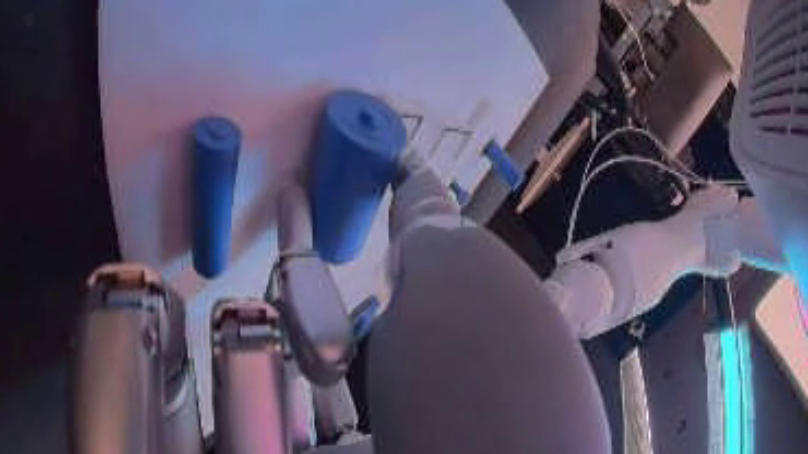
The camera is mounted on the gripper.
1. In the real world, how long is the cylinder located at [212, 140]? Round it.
Approximately 0.05 m.
